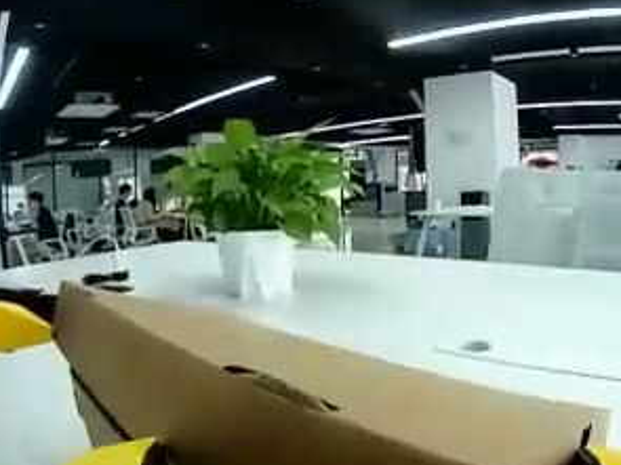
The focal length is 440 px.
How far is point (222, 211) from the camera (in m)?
0.762
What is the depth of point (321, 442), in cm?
8.7
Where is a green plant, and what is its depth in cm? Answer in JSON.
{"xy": [243, 182], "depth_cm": 74.2}
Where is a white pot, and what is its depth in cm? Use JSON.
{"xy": [257, 255], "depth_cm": 79.2}
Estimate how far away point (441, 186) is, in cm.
579.1
